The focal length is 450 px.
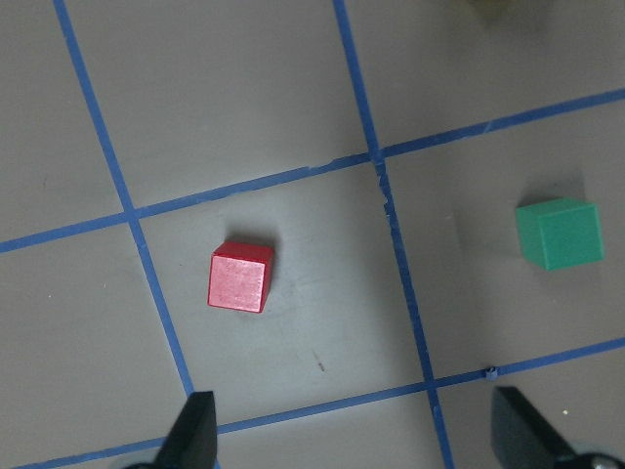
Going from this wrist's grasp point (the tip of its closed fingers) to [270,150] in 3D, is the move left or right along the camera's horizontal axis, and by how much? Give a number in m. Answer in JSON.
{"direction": "left", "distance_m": 0.053}

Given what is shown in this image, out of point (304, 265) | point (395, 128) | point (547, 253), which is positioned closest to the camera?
point (547, 253)

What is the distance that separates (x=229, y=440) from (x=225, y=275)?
0.657ft

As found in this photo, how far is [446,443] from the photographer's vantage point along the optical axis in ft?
1.54

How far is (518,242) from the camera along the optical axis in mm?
426

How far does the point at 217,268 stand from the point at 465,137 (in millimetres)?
249

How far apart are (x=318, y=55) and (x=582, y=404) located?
429mm

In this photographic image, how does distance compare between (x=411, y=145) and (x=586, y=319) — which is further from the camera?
(x=586, y=319)

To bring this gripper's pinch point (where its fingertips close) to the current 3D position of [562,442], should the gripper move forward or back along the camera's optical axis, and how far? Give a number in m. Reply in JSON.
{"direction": "back", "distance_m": 0.049}

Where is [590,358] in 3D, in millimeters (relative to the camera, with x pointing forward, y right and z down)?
(448, 273, 121)

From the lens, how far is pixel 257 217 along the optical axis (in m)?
0.43

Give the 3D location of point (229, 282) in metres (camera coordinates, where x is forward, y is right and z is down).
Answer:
(0.390, -0.073, 0.040)

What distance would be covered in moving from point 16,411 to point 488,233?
515 millimetres

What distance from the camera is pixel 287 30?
1.297 ft

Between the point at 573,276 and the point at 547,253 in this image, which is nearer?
the point at 547,253

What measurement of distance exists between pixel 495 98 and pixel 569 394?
11.93 inches

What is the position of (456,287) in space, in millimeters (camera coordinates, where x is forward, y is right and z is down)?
(436, 136, 50)

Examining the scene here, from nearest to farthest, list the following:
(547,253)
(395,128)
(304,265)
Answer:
(547,253) → (395,128) → (304,265)

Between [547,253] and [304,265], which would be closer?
[547,253]

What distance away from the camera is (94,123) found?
414mm

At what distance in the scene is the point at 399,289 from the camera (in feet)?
1.44

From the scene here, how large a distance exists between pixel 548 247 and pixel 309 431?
29.4cm

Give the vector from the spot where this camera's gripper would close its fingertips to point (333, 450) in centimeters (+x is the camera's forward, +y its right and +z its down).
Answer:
(31.5, 0.7, 16.8)

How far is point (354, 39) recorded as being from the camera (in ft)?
1.30

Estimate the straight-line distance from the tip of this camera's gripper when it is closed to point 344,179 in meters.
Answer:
0.28

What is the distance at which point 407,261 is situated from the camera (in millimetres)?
433

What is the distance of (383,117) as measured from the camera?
407mm
